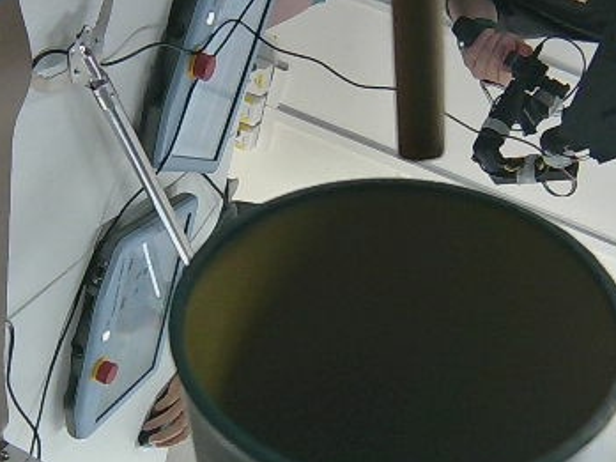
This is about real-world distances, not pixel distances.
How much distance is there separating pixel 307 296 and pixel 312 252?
0.034ft

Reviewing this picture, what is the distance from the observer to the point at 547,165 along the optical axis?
1119 millimetres

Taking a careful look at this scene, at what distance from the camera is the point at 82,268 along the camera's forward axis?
0.91 metres

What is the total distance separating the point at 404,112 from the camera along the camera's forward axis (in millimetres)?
153

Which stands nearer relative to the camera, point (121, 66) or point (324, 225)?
point (324, 225)

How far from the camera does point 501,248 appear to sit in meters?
0.17

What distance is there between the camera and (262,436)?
18.1 centimetres

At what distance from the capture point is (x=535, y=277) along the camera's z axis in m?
0.16

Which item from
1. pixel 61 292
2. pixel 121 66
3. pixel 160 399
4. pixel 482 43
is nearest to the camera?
pixel 121 66

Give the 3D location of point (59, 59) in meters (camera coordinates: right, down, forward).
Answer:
(-0.211, -0.145, 0.711)

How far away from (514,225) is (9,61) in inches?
14.74

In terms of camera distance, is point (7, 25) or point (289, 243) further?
point (7, 25)

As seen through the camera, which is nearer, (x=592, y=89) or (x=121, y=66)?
(x=121, y=66)

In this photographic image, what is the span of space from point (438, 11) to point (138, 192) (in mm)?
814

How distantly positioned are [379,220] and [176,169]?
2.742 ft

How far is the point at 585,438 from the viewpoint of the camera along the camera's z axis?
12.5cm

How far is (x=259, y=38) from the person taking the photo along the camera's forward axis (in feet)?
3.38

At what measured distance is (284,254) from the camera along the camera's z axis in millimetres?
169

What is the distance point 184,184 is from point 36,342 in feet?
1.11

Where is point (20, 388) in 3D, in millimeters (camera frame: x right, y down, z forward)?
(-311, 170, 882)

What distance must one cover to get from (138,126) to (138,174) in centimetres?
8.1

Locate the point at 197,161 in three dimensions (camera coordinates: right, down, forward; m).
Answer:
(-0.140, -0.087, 1.050)

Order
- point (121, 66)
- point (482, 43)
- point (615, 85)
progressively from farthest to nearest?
point (482, 43)
point (615, 85)
point (121, 66)
